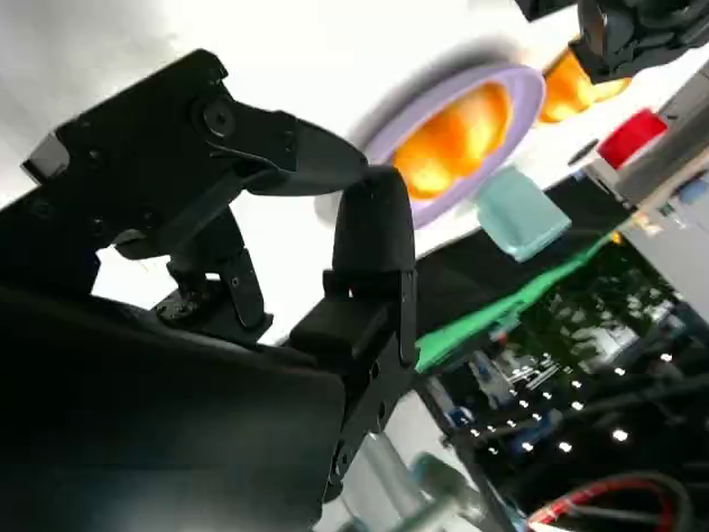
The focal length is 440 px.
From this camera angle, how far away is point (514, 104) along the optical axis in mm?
358

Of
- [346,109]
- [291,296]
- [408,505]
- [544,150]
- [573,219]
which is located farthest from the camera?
[408,505]

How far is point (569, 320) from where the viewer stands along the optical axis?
13.703ft

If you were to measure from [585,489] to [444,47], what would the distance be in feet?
16.96

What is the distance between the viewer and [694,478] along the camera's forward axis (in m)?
3.79

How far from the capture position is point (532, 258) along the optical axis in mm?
1032

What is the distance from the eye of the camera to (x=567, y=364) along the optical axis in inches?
169.08

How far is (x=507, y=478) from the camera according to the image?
4.84 meters

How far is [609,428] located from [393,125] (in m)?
5.06

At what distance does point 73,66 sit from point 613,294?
14.838 feet

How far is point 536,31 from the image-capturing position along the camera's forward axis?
1.022ft

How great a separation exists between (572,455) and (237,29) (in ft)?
17.42

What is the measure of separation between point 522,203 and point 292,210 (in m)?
0.32

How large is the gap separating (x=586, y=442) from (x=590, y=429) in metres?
0.15

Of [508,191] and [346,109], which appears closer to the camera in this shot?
[346,109]

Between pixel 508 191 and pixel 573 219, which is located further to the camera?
pixel 573 219

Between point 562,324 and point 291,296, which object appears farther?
point 562,324

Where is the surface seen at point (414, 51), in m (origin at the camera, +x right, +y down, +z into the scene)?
(0.034, -0.123, 0.250)

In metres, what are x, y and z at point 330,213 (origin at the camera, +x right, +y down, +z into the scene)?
(-0.019, -0.042, 0.353)

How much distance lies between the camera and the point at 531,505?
15.290 ft

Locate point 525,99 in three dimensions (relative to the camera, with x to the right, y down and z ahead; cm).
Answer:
(13.5, -13.2, 34.7)

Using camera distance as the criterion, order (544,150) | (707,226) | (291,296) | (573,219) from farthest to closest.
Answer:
(707,226)
(573,219)
(544,150)
(291,296)

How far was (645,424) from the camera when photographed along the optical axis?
13.552 ft
